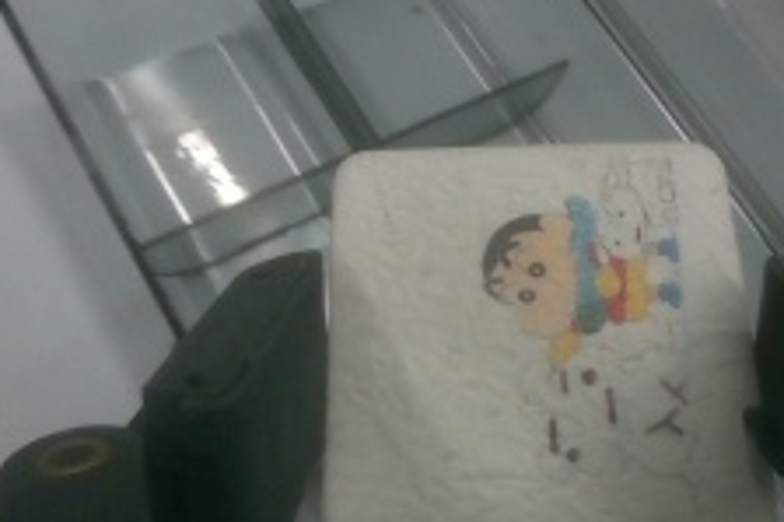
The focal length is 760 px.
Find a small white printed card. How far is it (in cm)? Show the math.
Position in the image: (540, 376)
Endpoints: (330, 358), (749, 347)
Size in the image = √((749 - 330)² + (358 - 347)²) = 419 px
Actual size ≈ 5.0 cm
Depth = focal length · actual size / size in the image = 760 · 5.0 / 419 = 9.1 cm
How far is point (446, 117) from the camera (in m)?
0.188
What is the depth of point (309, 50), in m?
0.196
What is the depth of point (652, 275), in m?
0.093
